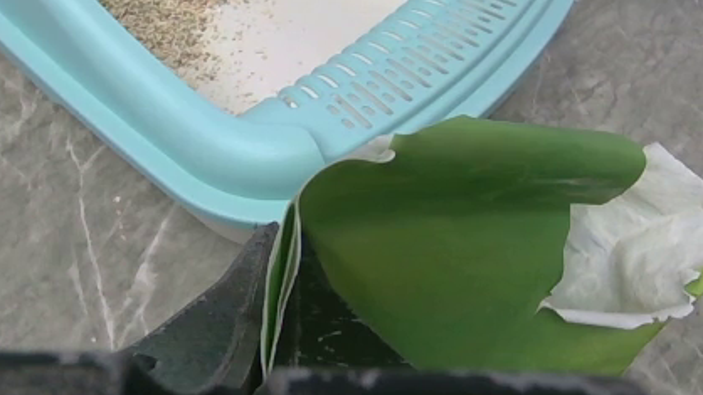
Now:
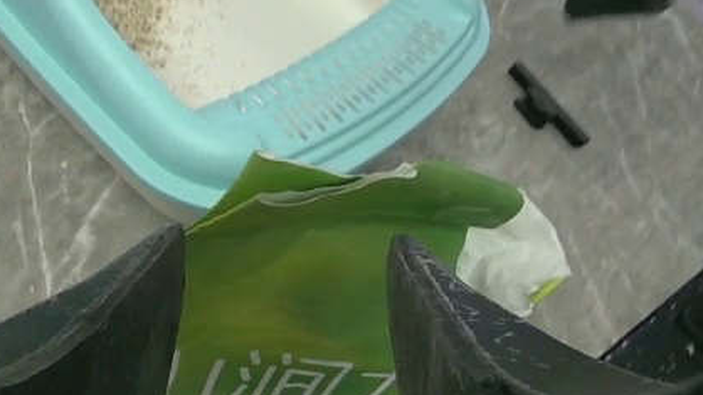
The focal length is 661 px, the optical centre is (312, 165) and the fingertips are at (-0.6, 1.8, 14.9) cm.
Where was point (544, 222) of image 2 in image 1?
[699, 186]
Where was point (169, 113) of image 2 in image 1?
[211, 124]
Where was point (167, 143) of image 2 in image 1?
[208, 156]
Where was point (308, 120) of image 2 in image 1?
[370, 105]
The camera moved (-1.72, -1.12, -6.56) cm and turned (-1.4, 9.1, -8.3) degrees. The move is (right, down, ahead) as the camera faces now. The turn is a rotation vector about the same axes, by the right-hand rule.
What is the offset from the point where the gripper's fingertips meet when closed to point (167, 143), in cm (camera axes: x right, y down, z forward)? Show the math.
Same point in image 1: (208, 156)
Lens distortion: small
With the camera's turn undone = (208, 156) rotated by (1.4, -9.1, 8.3) degrees = (101, 116)
Disparity in x = 101 - 167 = -66 px
Pixels from centre = 101 - 312 = -211 px
Depth = (focal length * move right - pixels from centre * move ahead) / disparity = (661 * (-1.72) - (-211) * (-6.56)) / (-66) = (-1136.92 - 1384.16) / (-66) = -2521.08 / (-66) = 38.2 cm
Right of the camera = (x - centre x) * depth / focal length = (167 - 312) * 38.2 / 661 = -8.4 cm
Down from the camera = (y - centre y) * depth / focal length = (143 - 165) * 38.2 / 661 = -1.3 cm
From the fingertips = (right, down, depth) - fingertips = (-8.4, -1.3, 38.2) - (-0.6, 1.8, 14.9) = (-7.8, -3.1, 23.3) cm
Between the fingers? no
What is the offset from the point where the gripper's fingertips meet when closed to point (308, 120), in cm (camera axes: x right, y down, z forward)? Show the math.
Same point in image 1: (370, 105)
Lens distortion: small
With the camera's turn undone = (370, 105) rotated by (1.4, -9.1, 8.3) degrees = (274, 90)
Disparity in x = 274 - 308 = -34 px
Pixels from centre = 274 - 312 = -38 px
Depth = (focal length * move right - pixels from centre * move ahead) / disparity = (661 * (-1.72) - (-38) * (-6.56)) / (-34) = (-1136.92 - 249.28) / (-34) = -1386.2 / (-34) = 40.8 cm
Right of the camera = (x - centre x) * depth / focal length = (308 - 312) * 40.8 / 661 = -0.2 cm
Down from the camera = (y - centre y) * depth / focal length = (120 - 165) * 40.8 / 661 = -2.8 cm
From the fingertips = (right, down, depth) - fingertips = (-0.2, -2.8, 40.8) - (-0.6, 1.8, 14.9) = (0.4, -4.6, 25.9) cm
Between the fingers? no
